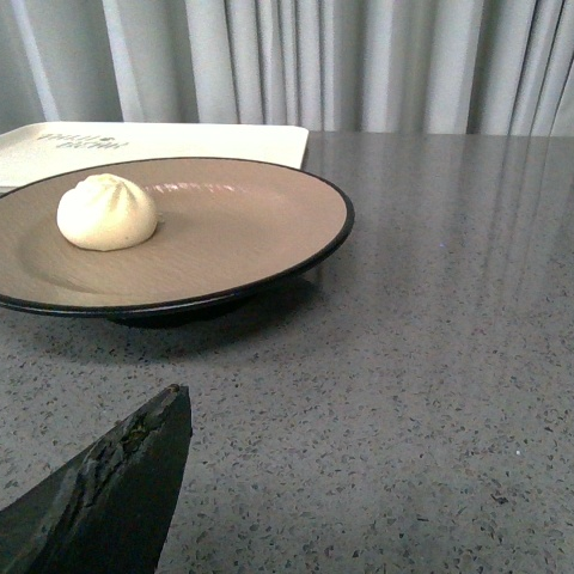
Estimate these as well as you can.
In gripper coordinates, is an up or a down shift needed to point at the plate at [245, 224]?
down
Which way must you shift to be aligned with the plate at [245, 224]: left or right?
left
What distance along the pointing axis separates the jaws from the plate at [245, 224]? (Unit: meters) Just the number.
0.236
